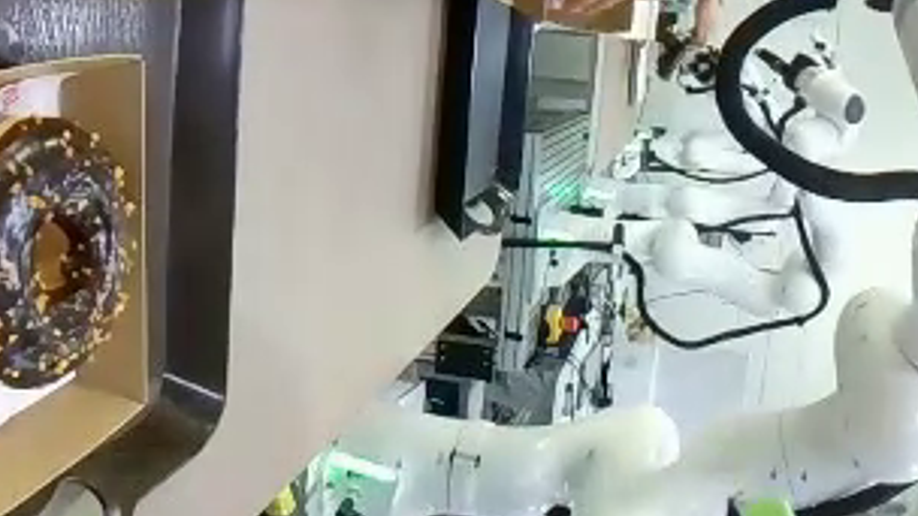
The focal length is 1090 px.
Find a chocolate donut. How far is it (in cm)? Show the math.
Pixel: (13, 315)
Endpoints: (6, 383), (44, 117)
Size in the image = sqrt((44 - 6)^2 + (383 - 117)^2) = 269 px
Physical size ≈ 8.9 cm
Depth = focal length * physical size / size in the image = 1090 * 8.9 / 269 = 36.1 cm
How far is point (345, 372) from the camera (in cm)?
79.1
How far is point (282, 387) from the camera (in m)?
0.676
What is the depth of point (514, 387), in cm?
288.7
